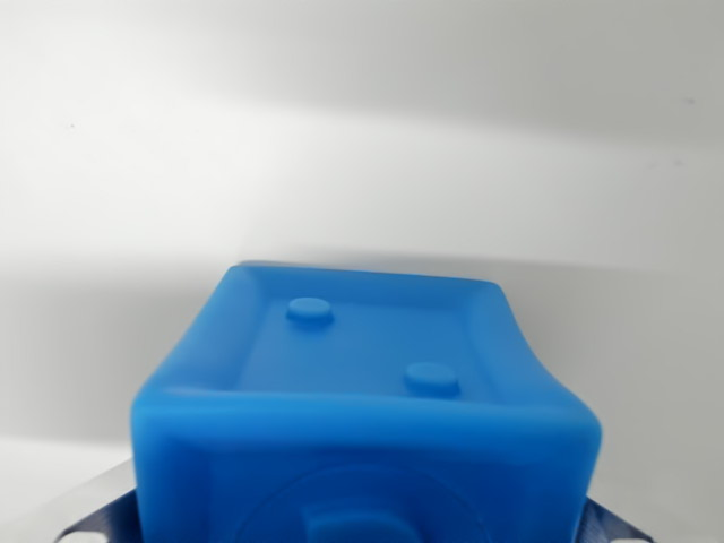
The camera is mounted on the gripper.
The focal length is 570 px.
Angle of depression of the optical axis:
73°
